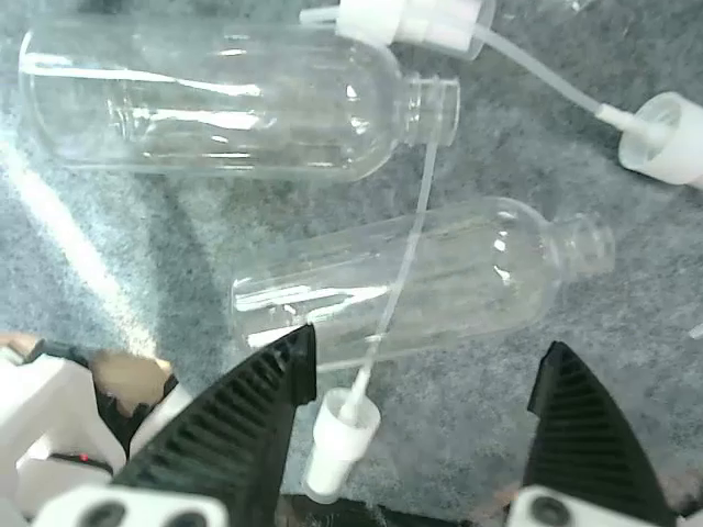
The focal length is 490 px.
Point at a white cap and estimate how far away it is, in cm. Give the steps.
Position in the image: (343, 444)
Edge pixels: (313, 437), (361, 458)
Size in the image = √((361 - 313)² + (458 - 437)²) = 52 px
Real size ≈ 2.1 cm
Depth = focal length × real size / size in the image = 490 × 2.1 / 52 = 19.8 cm
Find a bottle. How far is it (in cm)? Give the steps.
Position in the image: (189, 96)
Edge pixels: (21, 87), (457, 110)
Size in the image = √((457 - 21)² + (110 - 87)²) = 437 px
Real size ≈ 14.6 cm
Depth = focal length × real size / size in the image = 490 × 14.6 / 437 = 16.4 cm
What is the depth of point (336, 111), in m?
0.162
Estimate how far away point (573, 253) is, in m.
0.174
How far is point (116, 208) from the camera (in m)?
0.178
